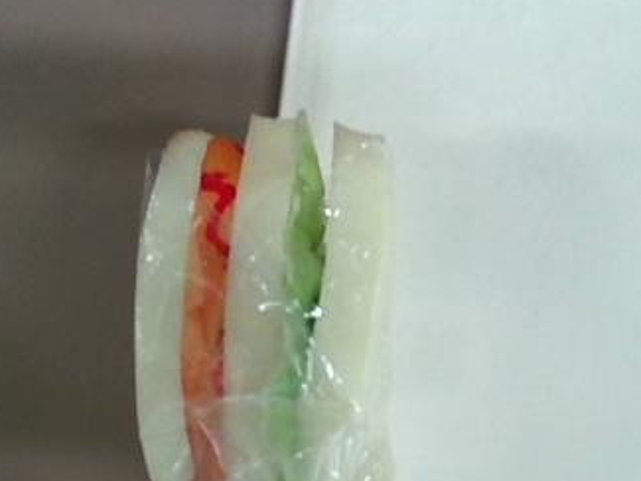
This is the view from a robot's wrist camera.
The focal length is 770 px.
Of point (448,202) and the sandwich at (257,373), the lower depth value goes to the sandwich at (257,373).
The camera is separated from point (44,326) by 29.7 cm.
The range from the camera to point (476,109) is 26.9 cm.
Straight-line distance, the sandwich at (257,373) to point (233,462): 1.7 cm.
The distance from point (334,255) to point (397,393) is 15.9 cm.
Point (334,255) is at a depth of 15.6 cm.
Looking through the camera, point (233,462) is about 13.5 cm away.
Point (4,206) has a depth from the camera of 28.4 cm.
